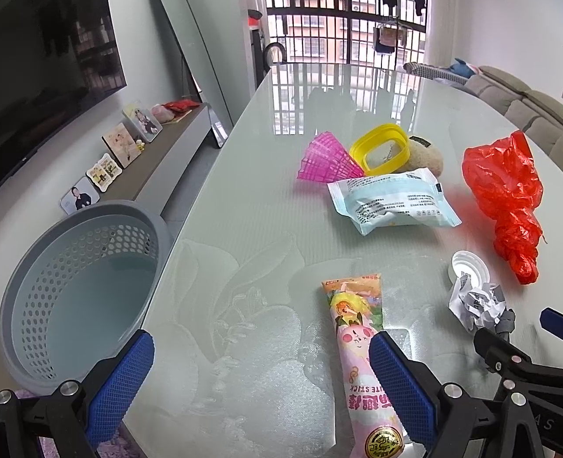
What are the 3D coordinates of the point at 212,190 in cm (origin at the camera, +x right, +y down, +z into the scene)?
(-7.3, -4.3, 28.2)

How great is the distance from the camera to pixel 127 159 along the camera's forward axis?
3.500 ft

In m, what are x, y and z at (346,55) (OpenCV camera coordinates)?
(0.959, -2.488, 3.189)

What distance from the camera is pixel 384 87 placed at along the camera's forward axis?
648mm

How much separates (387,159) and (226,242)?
21.3 centimetres

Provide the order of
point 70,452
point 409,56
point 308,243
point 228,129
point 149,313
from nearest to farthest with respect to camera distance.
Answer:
1. point 70,452
2. point 149,313
3. point 308,243
4. point 228,129
5. point 409,56

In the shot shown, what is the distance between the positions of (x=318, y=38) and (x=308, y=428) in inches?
162.12

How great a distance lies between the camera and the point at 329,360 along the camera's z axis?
15.1 cm

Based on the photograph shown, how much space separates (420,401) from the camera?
6.3cm

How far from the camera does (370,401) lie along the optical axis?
4.21 inches

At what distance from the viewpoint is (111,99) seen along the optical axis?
104.2cm

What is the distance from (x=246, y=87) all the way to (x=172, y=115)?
91.1cm

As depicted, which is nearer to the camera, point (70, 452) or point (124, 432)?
point (70, 452)

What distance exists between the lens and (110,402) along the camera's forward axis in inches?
2.29

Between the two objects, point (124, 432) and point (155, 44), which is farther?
point (155, 44)

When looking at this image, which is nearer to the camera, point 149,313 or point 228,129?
point 149,313

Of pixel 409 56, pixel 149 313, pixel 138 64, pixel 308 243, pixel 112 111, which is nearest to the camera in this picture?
pixel 149 313

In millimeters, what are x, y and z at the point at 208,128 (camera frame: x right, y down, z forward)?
(-486, -701, 1721)

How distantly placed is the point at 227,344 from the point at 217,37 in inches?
88.83

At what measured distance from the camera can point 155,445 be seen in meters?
0.107

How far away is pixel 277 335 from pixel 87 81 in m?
1.198

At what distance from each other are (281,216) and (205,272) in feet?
0.284

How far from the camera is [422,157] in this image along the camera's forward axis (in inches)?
10.28
